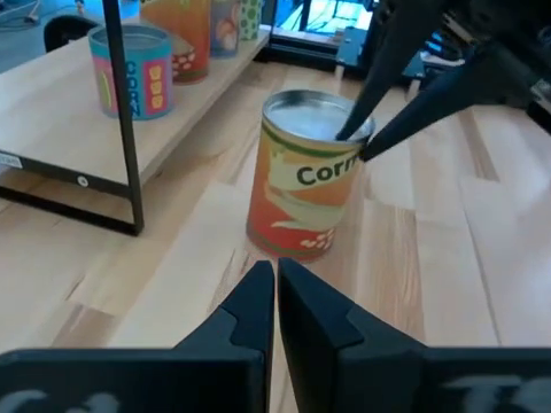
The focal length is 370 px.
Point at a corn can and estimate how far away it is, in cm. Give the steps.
Position in the image: (310, 172)
Endpoints: (256, 166), (353, 183)
Apparent span = sqrt((353 - 256)**2 + (183 - 166)**2) = 98 px
Actual span ~ 6.0 cm
Distance = focal length * actual span / apparent span = 370 * 6.0 / 98 = 22.7 cm
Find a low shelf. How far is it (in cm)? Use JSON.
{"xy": [5, 121], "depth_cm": 28.5}
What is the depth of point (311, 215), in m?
0.232
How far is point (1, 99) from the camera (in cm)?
31.0
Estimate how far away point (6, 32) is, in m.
2.669
